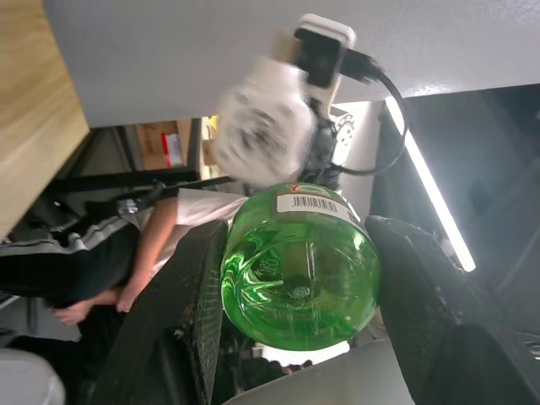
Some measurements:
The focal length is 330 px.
Q1. Quick sanity check: the white heater @ <266, 130> more than 7 centimetres out from the camera? Return a boolean.
A1. True

Q2. Quick sanity check: the green bottle @ <299, 270> more than 20 centimetres out from the camera? Return a boolean.
A2. False

Q3. Quick sanity check: pixel <349, 242> more than 5 centimetres out from the camera? Return a boolean.
A3. True

Q4. Quick sanity check: pixel <45, 63> more than 90 centimetres out from the camera? Return a boolean.
A4. False

